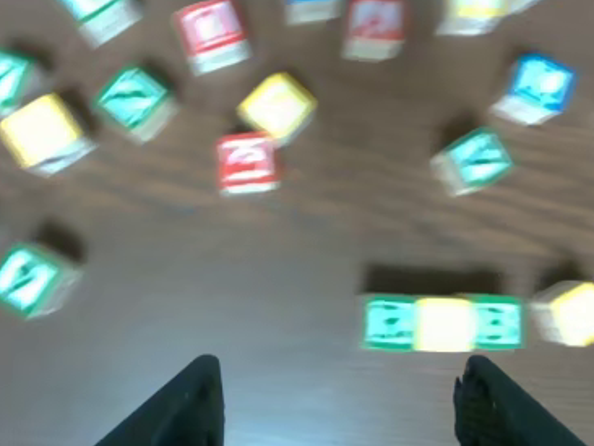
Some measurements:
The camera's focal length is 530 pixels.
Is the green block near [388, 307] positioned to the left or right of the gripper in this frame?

right

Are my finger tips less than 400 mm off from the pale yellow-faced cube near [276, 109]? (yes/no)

yes

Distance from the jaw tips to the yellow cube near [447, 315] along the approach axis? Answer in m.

around 0.173 m

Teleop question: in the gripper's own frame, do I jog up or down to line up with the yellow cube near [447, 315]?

down

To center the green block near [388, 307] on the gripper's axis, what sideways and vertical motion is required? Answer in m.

0.030 m to the right, then 0.115 m down

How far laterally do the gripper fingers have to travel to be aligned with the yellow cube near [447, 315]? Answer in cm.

6.4 cm to the right

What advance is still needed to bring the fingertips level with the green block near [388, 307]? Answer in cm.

around 17.3 cm

